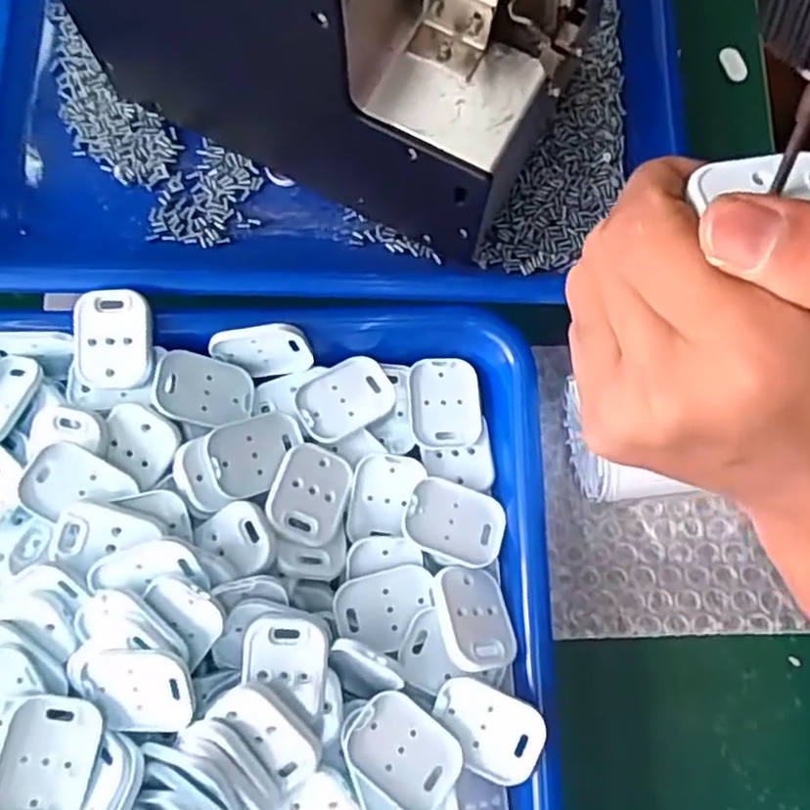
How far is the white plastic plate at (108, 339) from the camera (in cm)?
28.7
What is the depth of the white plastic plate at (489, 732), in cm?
26.0
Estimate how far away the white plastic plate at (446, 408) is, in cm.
30.5
